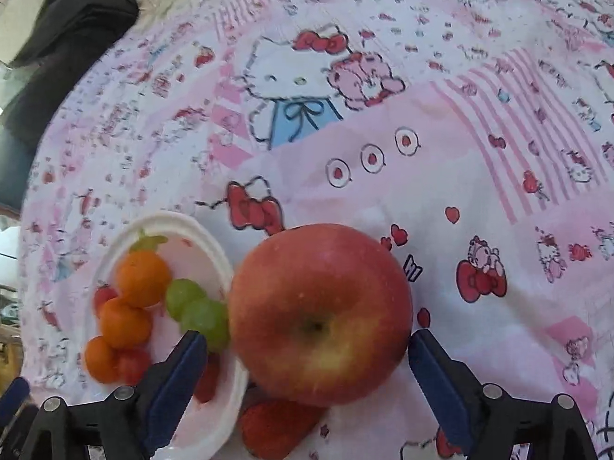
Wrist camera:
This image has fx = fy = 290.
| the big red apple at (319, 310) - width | 72 millimeters |
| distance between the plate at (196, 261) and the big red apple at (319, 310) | 123 millimeters |
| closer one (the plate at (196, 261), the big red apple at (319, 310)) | the big red apple |
